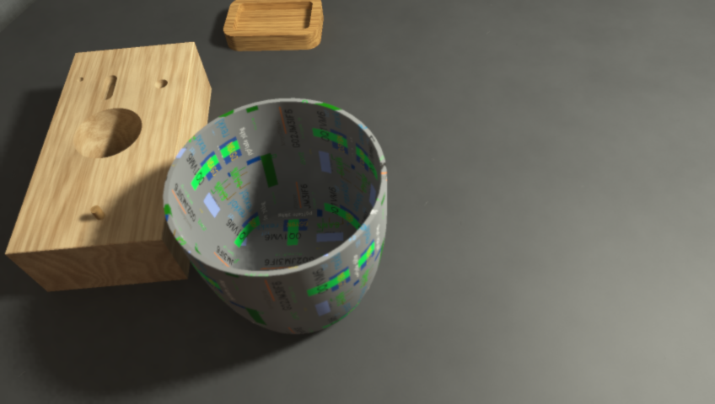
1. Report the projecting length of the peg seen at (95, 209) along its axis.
About 0.8 centimeters.
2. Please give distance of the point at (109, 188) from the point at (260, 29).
About 22.1 centimeters.
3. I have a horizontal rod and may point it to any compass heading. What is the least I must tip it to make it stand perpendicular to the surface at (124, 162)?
About 90 deg.
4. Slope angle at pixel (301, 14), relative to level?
About 0 deg.
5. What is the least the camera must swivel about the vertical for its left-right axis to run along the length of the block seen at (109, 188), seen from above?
About 86 deg.
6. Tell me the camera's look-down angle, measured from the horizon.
About 54 deg.
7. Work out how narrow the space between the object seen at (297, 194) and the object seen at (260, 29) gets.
About 16.6 centimeters.
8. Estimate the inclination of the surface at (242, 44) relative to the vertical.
About 0 deg.
